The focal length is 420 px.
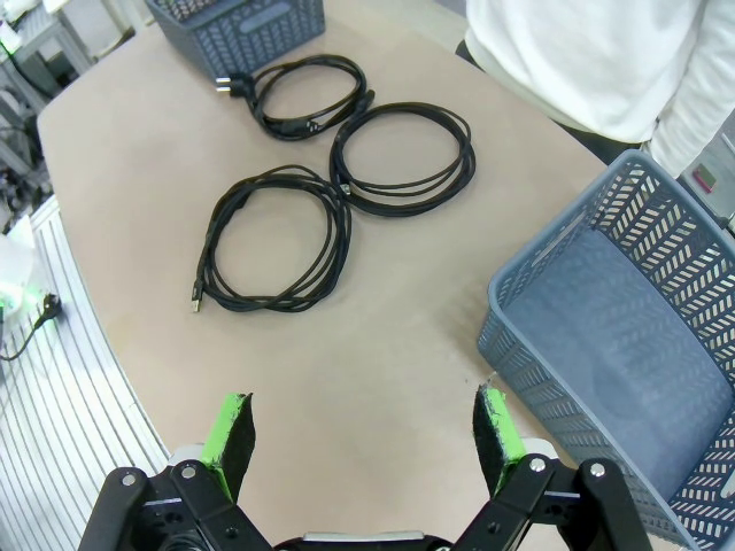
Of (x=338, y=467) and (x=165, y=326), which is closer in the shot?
(x=338, y=467)

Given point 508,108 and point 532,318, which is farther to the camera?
point 508,108

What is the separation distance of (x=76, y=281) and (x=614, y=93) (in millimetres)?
882

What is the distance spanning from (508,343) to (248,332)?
9.97 inches

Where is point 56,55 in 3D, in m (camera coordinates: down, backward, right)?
(-1.161, -1.431, -1.572)

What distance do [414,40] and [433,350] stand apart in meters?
0.463

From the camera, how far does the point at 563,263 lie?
40.4 centimetres

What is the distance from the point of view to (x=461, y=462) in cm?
34.8

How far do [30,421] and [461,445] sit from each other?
707 mm

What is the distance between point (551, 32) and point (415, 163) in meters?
0.242

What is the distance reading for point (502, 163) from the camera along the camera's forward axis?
458 mm

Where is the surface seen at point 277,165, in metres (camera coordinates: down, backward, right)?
(-0.145, -0.482, -0.110)

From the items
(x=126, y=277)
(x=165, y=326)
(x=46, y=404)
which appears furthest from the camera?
(x=46, y=404)

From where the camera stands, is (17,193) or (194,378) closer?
(194,378)

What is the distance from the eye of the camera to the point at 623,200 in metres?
0.355

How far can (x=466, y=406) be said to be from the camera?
0.366 m

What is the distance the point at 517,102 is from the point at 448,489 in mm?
471

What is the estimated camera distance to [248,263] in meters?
0.437

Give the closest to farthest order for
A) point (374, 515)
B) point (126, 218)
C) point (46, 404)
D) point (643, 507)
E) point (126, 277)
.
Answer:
point (643, 507)
point (374, 515)
point (126, 277)
point (126, 218)
point (46, 404)

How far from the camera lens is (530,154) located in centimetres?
46.0

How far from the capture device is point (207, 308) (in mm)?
423

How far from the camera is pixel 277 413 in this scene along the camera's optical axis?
377 mm

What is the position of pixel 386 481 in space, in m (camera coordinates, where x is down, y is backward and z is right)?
(0.177, -0.347, 0.017)
